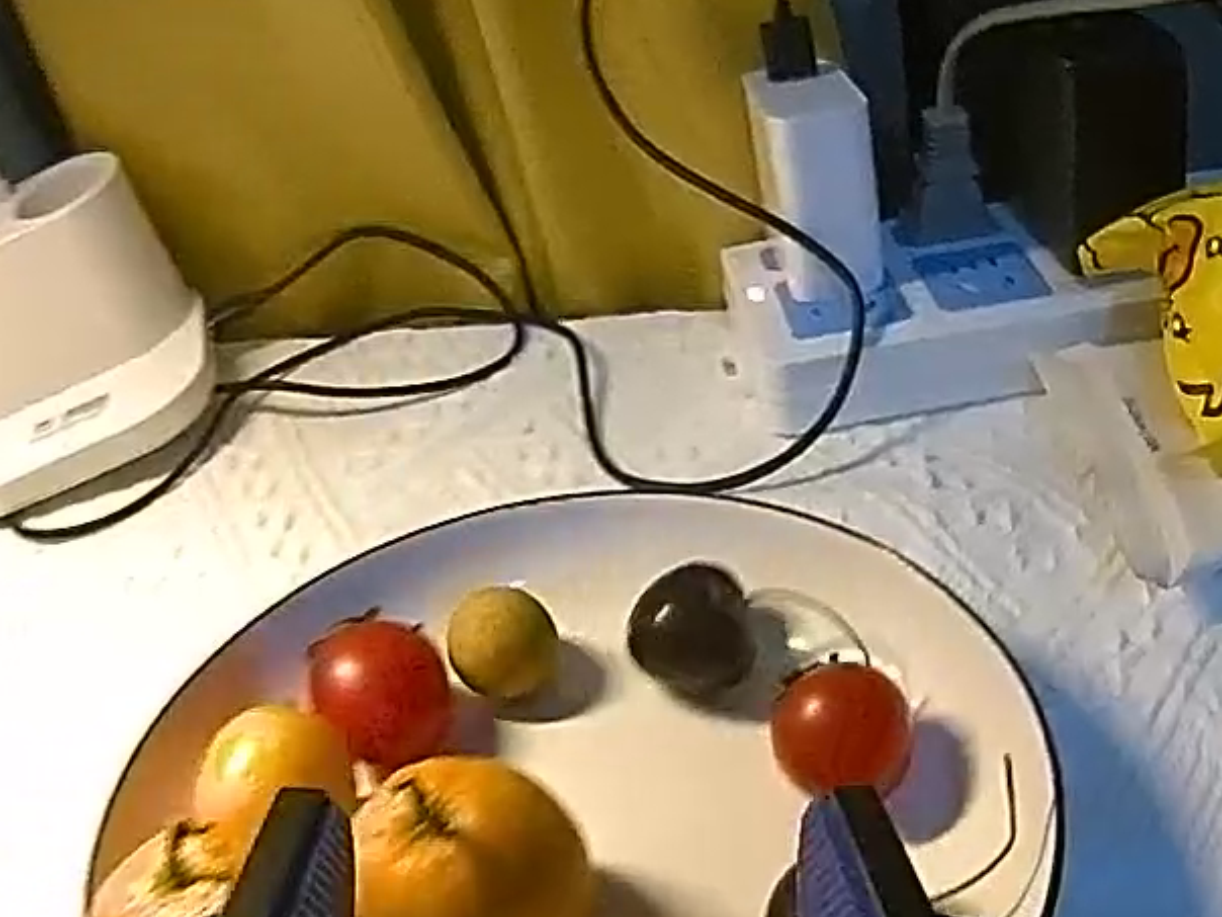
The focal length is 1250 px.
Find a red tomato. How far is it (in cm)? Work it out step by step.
Location: (844, 723)
Edges: (771, 727), (911, 727)
Size in pixels = 911 - 771 = 140 px
Real size ~ 2.6 cm
Distance from the camera = focal length * real size / size in pixels = 1250 * 2.6 / 140 = 23.2 cm
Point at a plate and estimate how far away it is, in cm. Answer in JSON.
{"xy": [686, 814], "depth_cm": 23.5}
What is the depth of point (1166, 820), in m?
0.215
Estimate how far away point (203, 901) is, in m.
0.182
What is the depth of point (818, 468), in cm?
32.2
